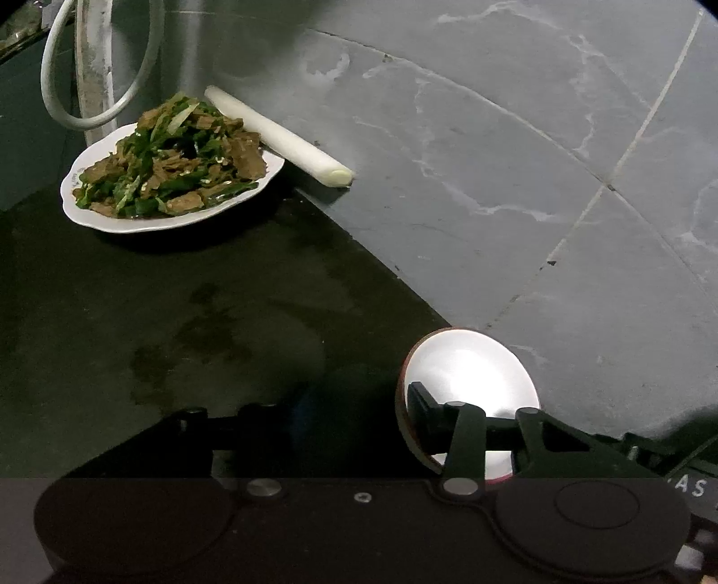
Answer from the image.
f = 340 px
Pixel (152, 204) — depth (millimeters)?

approximately 192 millimeters

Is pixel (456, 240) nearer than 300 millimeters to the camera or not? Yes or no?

yes

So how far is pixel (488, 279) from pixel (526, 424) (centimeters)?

approximately 13.5 centimeters

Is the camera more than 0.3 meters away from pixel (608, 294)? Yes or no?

no

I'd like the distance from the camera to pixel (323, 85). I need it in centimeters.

approximately 21.3 centimeters

